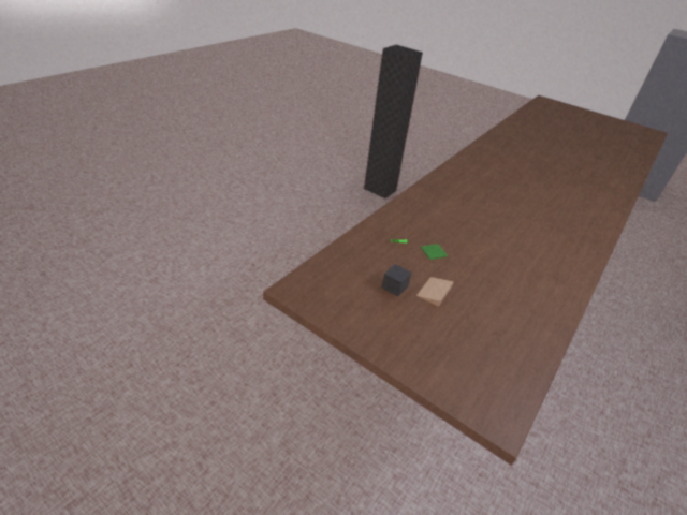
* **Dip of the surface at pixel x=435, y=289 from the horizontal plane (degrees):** 16
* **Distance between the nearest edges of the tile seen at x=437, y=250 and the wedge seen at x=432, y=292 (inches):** 2.6
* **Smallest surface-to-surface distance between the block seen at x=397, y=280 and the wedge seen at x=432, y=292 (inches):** 1.1
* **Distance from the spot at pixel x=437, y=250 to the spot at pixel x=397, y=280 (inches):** 8.6
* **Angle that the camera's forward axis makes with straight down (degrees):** 51
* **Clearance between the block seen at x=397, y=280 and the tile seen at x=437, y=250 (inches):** 4.9
